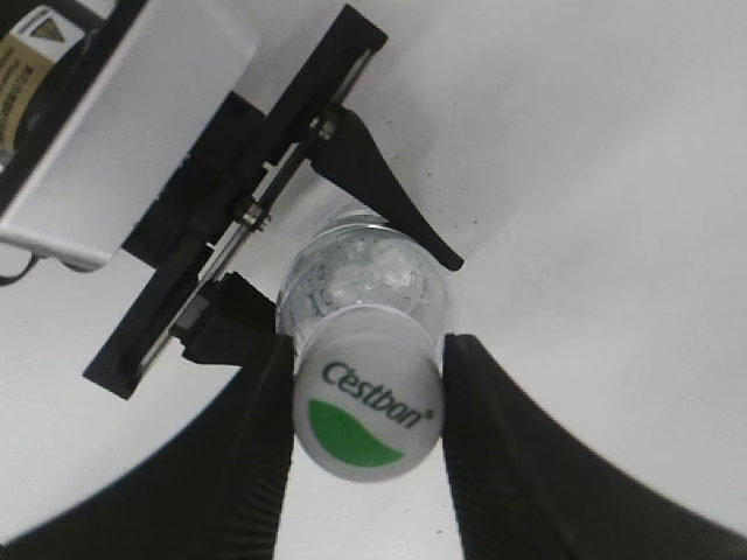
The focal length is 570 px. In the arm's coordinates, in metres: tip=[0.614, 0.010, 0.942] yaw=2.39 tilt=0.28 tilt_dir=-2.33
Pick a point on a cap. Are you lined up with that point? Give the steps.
Cap: pixel (368, 403)
Spot straight below the gripper: (370, 378)
Error right in the image ≈ -0.001 m
Error up in the image ≈ -0.002 m
Image right, in the arm's axes = (cos(yaw), sin(yaw)) = (cos(2.39), sin(2.39)) = (-0.731, 0.683)
Image up, in the arm's axes = (-sin(yaw), cos(yaw)) = (-0.683, -0.731)
Move = error right × image right + error up × image up = -0.001 × (-0.731, 0.683) + (-0.002) × (-0.683, -0.731) = (0.002, 0.001) m
Target = tip + move = (0.614, 0.010) + (0.002, 0.001) = (0.616, 0.011) m
Length of the move = √(0.002² + 0.001²) = 0.002 m
Lined up (within 0.02 m)? 0.002 < 0.02, so yes
